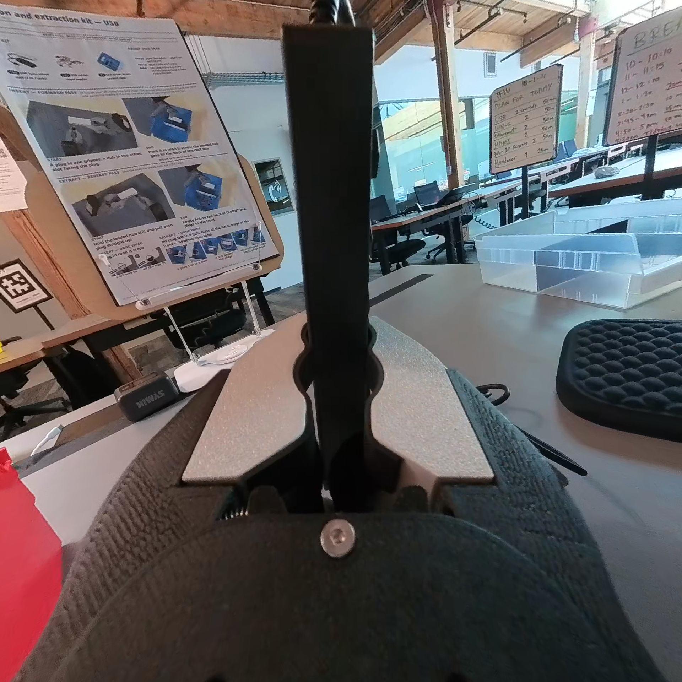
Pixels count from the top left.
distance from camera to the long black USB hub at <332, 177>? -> The depth is 7.5 centimetres.
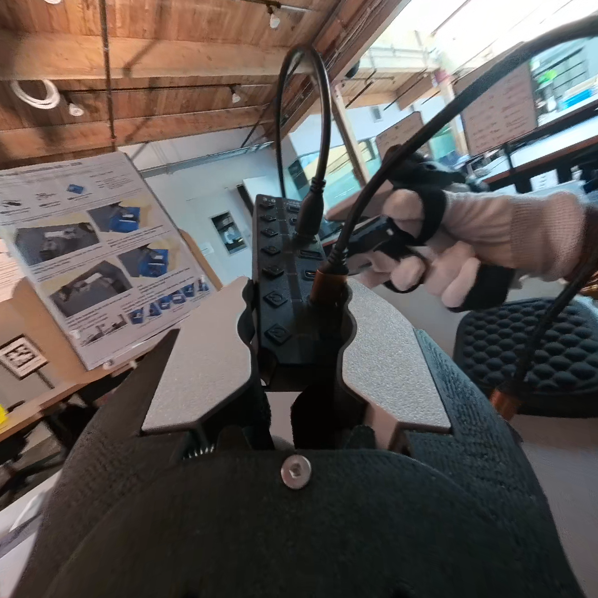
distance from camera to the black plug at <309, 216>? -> The depth is 16.0 centimetres.
